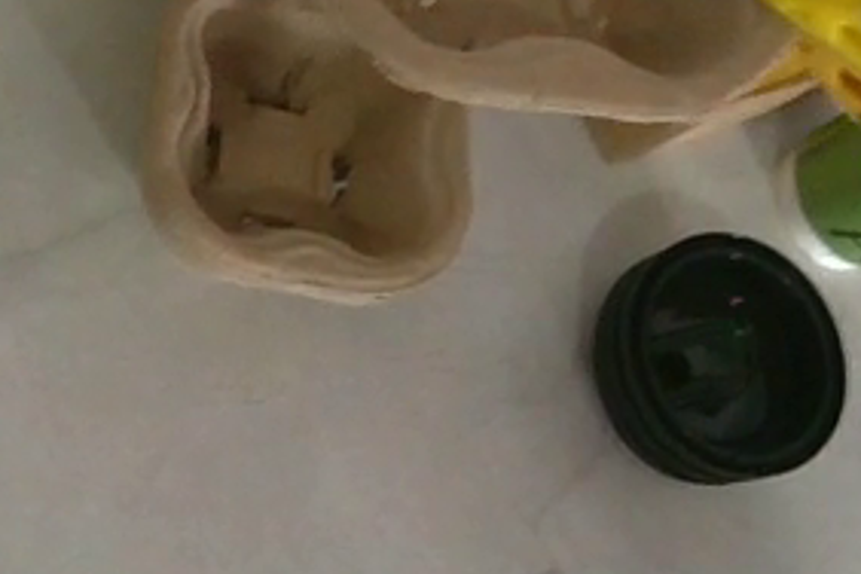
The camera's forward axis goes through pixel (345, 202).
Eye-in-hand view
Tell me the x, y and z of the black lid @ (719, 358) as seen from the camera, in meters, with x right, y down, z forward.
(0.140, 0.059, 0.450)
